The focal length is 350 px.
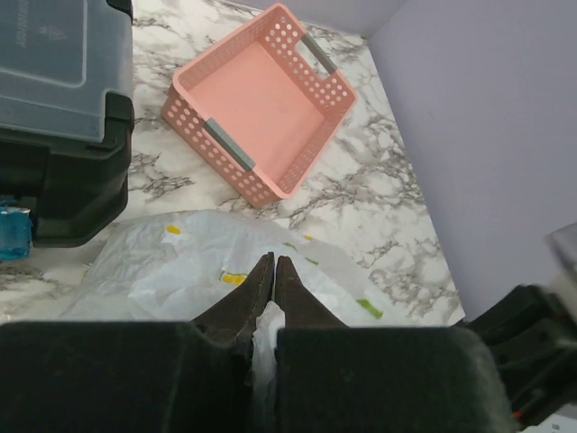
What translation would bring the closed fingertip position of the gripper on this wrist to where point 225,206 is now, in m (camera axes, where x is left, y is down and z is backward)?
(0.087, -0.040, -0.356)

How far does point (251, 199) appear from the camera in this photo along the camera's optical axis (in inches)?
20.46

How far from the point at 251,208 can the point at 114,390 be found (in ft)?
1.652

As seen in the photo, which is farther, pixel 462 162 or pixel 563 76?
pixel 462 162

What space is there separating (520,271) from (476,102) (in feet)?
1.199

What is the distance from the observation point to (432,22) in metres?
0.777

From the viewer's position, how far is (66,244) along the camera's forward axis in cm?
29.1

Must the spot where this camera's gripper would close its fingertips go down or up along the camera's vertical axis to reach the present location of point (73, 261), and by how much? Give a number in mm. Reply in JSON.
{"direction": "down", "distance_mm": 25}

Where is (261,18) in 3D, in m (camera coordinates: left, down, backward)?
(0.045, -0.315, -0.545)

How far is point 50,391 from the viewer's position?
0.099 ft

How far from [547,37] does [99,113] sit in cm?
76.1

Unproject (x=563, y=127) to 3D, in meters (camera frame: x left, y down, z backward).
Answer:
(-0.496, -0.170, -0.636)

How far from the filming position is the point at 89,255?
38.6 cm

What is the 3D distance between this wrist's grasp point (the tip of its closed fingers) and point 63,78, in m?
0.189

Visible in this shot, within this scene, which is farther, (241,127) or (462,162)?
(462,162)

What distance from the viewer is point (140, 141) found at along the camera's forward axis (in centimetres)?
45.8

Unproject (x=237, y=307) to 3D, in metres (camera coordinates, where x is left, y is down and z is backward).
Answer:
(0.014, 0.023, -0.092)

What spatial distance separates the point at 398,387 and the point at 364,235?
2.133 feet

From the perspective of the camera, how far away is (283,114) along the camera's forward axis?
624 millimetres

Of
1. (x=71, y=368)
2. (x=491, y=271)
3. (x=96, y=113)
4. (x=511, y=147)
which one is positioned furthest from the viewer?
(x=491, y=271)

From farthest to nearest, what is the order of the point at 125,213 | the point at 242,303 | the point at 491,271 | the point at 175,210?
the point at 491,271 → the point at 175,210 → the point at 125,213 → the point at 242,303

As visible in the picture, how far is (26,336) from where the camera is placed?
0.109 feet

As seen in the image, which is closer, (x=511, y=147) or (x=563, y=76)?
(x=563, y=76)

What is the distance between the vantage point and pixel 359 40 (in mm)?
859

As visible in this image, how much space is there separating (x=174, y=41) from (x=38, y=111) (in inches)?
15.25

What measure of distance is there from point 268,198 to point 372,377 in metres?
0.467

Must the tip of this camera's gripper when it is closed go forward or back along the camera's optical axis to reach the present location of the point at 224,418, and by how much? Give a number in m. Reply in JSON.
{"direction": "back", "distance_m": 0.093}
